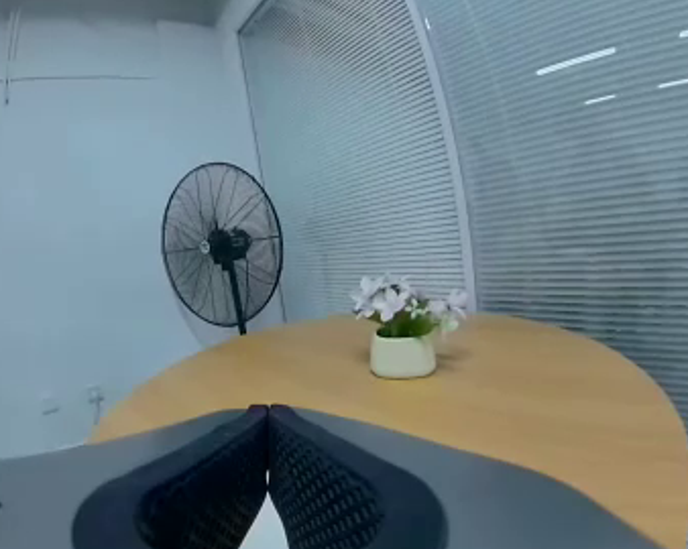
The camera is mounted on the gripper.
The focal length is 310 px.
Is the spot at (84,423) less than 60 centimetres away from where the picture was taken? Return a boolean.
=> False
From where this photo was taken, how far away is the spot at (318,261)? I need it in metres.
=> The camera is 1.469 metres from the spot at (318,261).
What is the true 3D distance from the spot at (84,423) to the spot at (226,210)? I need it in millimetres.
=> That's roughly 1377 millimetres.
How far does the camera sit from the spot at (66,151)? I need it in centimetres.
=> The depth is 108.7 centimetres.
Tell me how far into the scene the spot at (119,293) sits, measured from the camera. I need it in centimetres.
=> Its depth is about 130.2 centimetres.
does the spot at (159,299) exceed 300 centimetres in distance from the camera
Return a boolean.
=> False
